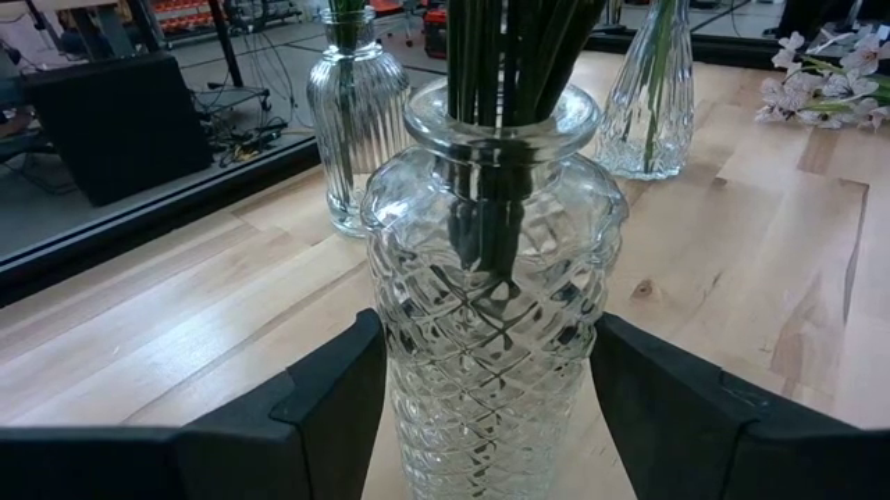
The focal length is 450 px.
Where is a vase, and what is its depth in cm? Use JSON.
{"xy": [495, 210], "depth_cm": 8.3}
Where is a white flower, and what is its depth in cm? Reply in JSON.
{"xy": [864, 60], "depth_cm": 39.4}
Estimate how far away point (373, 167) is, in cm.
27.4
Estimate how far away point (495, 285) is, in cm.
8.5
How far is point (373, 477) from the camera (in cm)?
16.5
